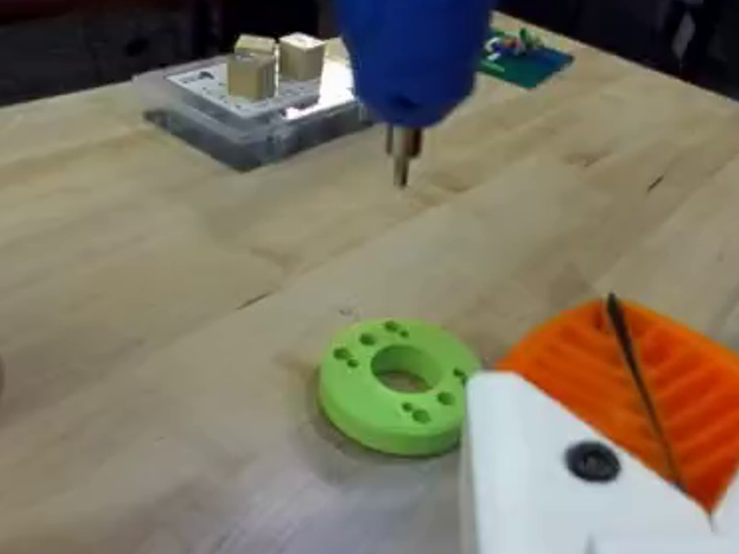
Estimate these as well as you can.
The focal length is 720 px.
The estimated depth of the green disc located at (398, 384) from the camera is 39.5 centimeters.
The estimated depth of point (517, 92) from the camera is 79.6 centimeters.
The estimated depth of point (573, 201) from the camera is 60.5 centimeters.
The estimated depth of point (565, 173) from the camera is 64.6 centimeters.
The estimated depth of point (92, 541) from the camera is 30.8 centimeters.
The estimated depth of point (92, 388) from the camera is 37.6 centimeters.
